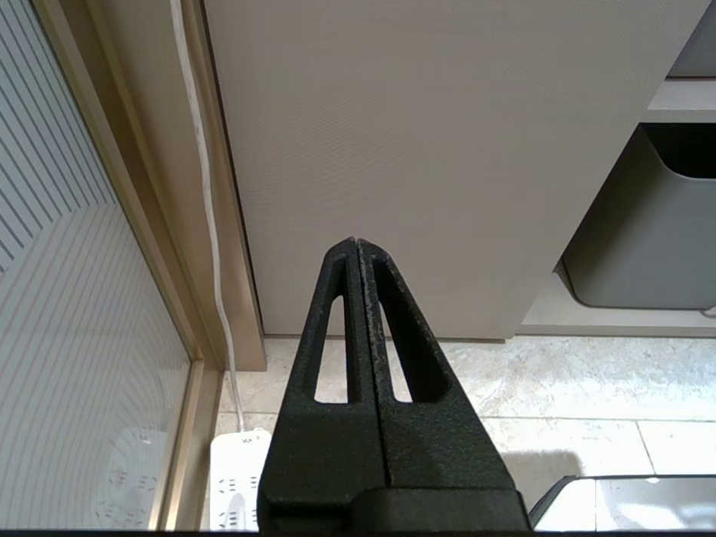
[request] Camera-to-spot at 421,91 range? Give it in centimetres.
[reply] roughly 46.5 centimeters
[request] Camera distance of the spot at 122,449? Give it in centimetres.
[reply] roughly 44.9 centimeters
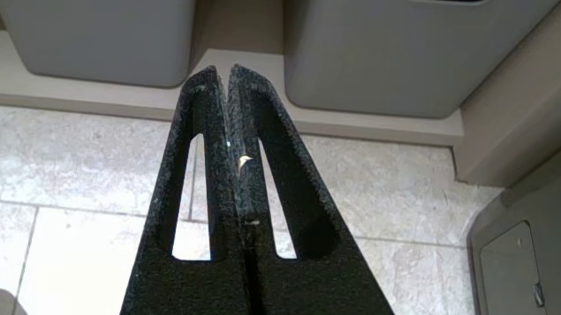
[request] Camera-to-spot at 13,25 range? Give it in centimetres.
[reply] roughly 65.0 centimeters
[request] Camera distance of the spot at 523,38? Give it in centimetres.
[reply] roughly 69.2 centimeters
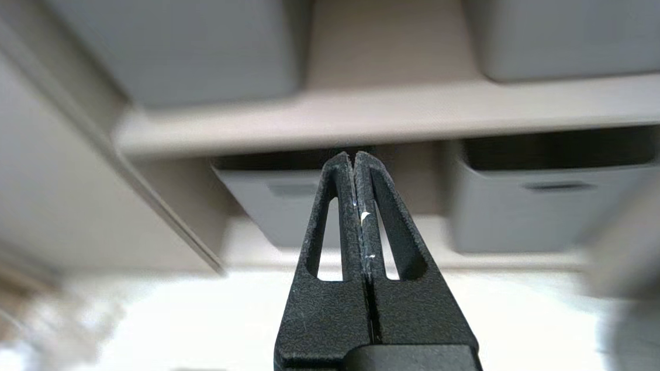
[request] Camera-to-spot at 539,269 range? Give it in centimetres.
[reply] roughly 76.1 centimeters
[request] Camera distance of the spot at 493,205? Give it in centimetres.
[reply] roughly 57.6 centimeters
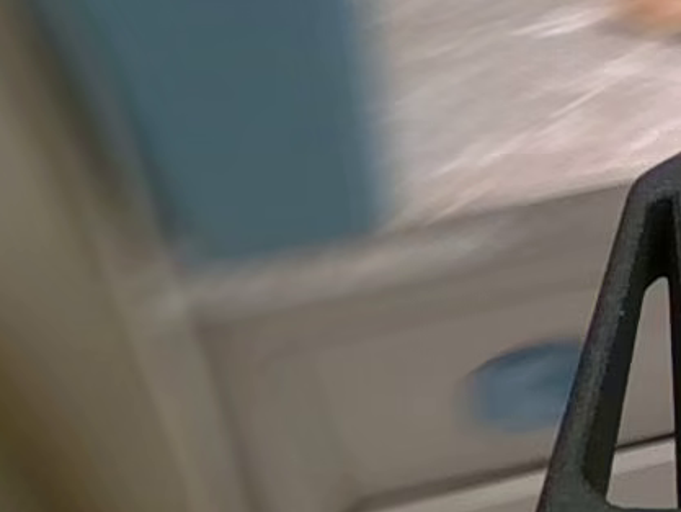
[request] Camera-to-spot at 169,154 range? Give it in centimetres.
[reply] roughly 42.1 centimeters
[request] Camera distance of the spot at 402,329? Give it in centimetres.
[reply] roughly 59.7 centimeters
